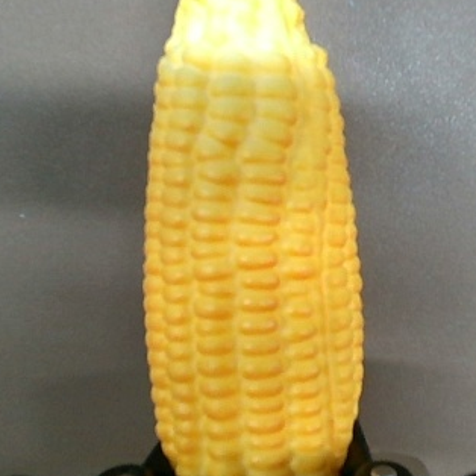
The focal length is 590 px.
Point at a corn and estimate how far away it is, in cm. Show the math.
Pixel: (252, 305)
Endpoints: (146, 228), (353, 228)
Size in pixels = 353 - 146 = 207 px
Real size: about 4.0 cm
Distance = focal length * real size / size in pixels = 590 * 4.0 / 207 = 11.4 cm
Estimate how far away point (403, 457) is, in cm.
17.0
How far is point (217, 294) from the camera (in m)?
0.105
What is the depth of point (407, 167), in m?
0.157
